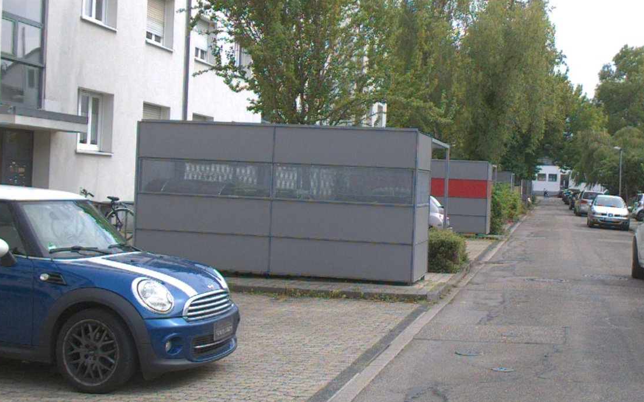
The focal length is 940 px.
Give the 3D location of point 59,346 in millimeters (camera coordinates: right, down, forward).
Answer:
(-1951, 1034, 7192)

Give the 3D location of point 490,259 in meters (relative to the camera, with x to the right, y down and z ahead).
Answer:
(3.73, 1.26, 20.80)

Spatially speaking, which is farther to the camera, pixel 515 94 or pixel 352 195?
pixel 515 94

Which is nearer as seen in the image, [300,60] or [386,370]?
[386,370]

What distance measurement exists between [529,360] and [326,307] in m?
4.04

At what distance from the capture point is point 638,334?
9.93 metres

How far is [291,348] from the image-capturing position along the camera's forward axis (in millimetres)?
9084

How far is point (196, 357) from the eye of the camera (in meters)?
7.32

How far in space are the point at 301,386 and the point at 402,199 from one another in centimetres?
714

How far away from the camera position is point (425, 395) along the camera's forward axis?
7014mm

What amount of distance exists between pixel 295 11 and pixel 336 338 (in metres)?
10.2

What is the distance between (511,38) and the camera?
142 ft

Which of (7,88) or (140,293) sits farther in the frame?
(7,88)

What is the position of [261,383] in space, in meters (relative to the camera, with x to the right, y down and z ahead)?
(-0.47, 1.35, 7.42)

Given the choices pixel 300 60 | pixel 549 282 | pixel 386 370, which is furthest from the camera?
pixel 300 60

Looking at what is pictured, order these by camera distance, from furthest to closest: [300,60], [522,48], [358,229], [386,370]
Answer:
[522,48] > [300,60] > [358,229] > [386,370]

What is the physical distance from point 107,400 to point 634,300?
863cm

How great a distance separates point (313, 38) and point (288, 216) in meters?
5.63

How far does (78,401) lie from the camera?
22.4 ft

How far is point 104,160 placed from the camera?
22461mm

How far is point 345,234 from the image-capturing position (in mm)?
14428

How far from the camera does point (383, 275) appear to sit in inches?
564

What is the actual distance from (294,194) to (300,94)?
5.07 metres
